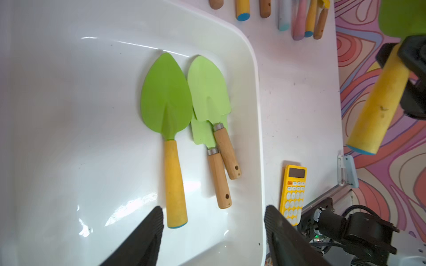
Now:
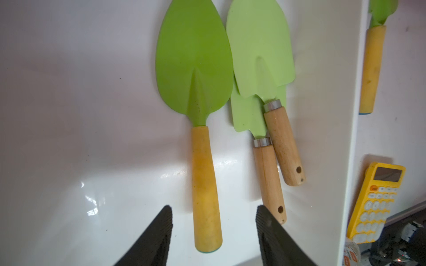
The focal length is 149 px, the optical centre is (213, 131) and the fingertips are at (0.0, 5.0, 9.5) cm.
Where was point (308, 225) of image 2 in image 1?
[245, 208]
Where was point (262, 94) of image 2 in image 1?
[211, 119]
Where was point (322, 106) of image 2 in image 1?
[245, 127]
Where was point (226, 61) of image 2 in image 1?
[188, 99]
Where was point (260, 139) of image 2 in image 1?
[211, 149]
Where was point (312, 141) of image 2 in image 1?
[243, 149]
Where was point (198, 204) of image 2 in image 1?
[170, 193]
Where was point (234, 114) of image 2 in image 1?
[194, 132]
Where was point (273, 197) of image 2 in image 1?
[222, 188]
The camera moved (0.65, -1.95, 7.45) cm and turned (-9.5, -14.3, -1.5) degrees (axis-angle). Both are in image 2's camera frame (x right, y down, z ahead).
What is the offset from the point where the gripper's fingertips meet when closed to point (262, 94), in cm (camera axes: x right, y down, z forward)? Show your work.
In image 1: (211, 119)
Lens distortion: small
Corrected for the turn = (211, 119) rotated by (9.5, 14.3, 1.5) degrees = (250, 93)
Shift in x = 250 - 262 = -12 px
Pixels from centre = 250 - 213 = 37 px
Depth = (focal length * move right - pixels from centre * move ahead) / shift = (149 * 0.65 - 37 * 7.45) / (-12) = (96.85 - 275.65) / (-12) = -178.8 / (-12) = 14.9 cm
Right of the camera ≈ 4.9 cm
Down from the camera ≈ -3.5 cm
Offset = (right, down, depth) - fingertips = (4.9, -3.5, 14.9) - (0.0, 5.0, 9.5) = (4.9, -8.5, 5.4) cm
Would closing now pinch that exact spot? no
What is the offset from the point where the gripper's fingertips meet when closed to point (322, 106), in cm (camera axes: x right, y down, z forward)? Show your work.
In image 1: (245, 127)
Lens distortion: small
Corrected for the turn = (245, 127) rotated by (9.5, 14.3, 1.5) degrees = (289, 102)
Shift in x = 289 - 322 = -33 px
Pixels from centre = 289 - 213 = 76 px
Depth = (focal length * move right - pixels from centre * move ahead) / shift = (149 * 0.65 - 76 * 7.45) / (-33) = (96.85 - 566.2) / (-33) = -469.35 / (-33) = 14.2 cm
Right of the camera ≈ 10.4 cm
Down from the camera ≈ -2.2 cm
Offset = (right, down, depth) - fingertips = (10.4, -2.2, 14.2) - (0.0, 5.0, 9.5) = (10.4, -7.2, 4.7) cm
Would closing now pinch that exact spot? no
